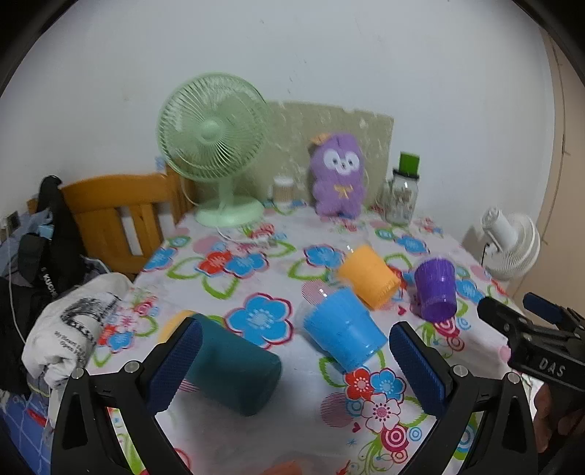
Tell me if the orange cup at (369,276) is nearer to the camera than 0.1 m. Nope
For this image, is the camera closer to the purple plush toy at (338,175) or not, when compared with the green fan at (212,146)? Nope
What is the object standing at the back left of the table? A pale green fan
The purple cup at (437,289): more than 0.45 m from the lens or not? Nope
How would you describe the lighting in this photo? The scene is brightly and fairly evenly lit.
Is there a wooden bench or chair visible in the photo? Yes, a piece of wooden seating is visible.
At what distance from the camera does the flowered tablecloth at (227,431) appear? Maybe 0.15 m.
